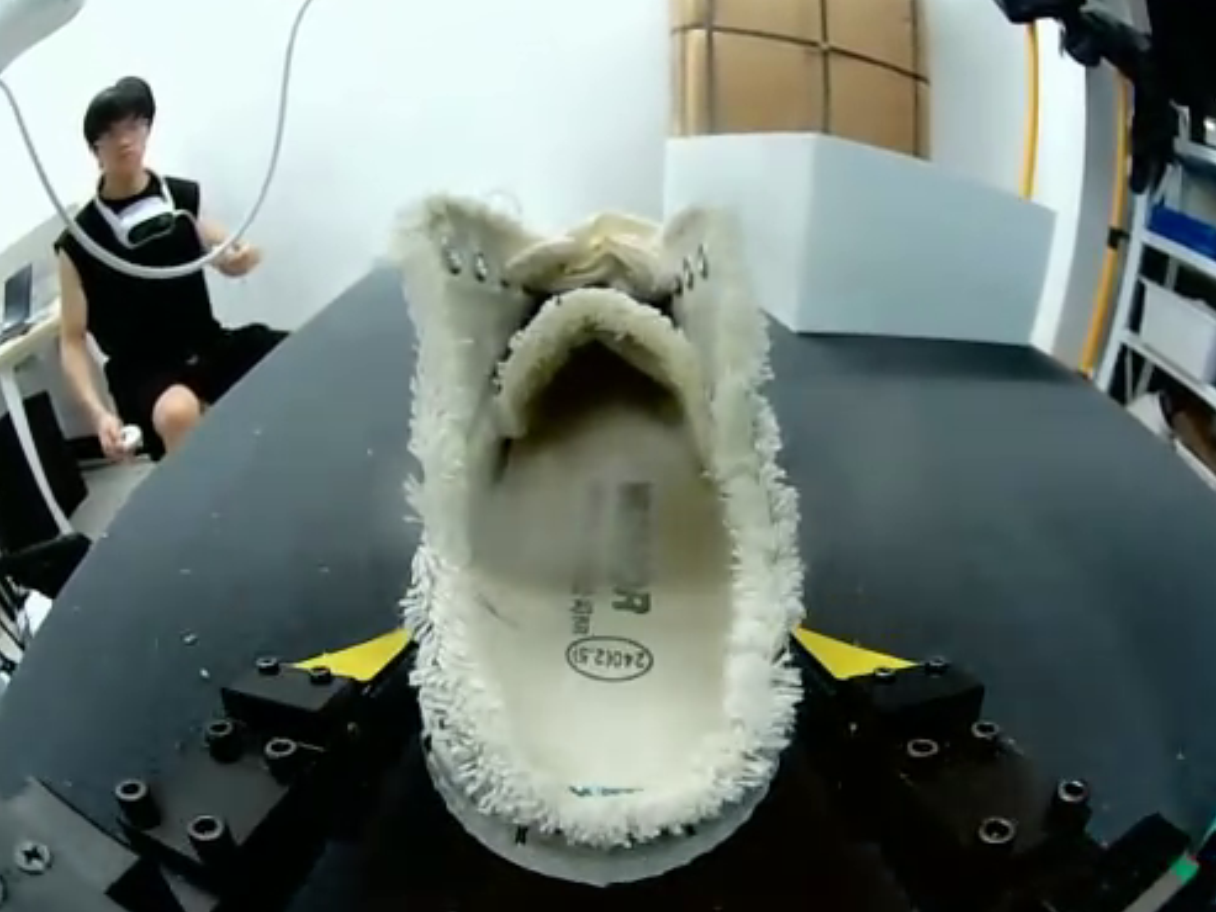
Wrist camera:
From the lens, the insole is about thirteen centimetres away.
In reality, the shoe seen at [600, 602] is seven centimetres wide.
Seen from the camera, the shoe seen at [600, 602] lies at a depth of eleven centimetres.
